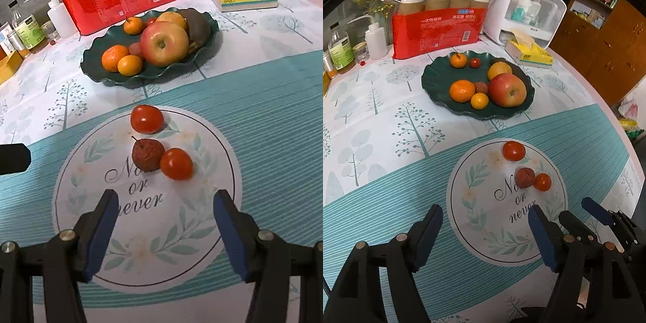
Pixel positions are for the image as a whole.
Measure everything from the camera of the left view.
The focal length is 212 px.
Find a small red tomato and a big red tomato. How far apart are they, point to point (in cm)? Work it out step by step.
Small red tomato: at (176, 163), depth ≈ 18.2 cm
Big red tomato: at (146, 118), depth ≈ 22.0 cm
Gap in the image plane ≈ 5.1 cm
Depth gap = 22.0 - 18.2 = 3.8 cm
Straight-line distance = √(gap in the image plane² + depth gap²) = √(5.1² + 3.8²) = 6.4 cm
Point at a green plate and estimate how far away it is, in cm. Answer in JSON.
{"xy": [96, 70], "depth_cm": 31.7}
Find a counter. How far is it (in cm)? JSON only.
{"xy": [321, 115], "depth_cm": 19.4}
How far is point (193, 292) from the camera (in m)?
0.134
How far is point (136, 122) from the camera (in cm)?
22.3
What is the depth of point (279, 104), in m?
0.217
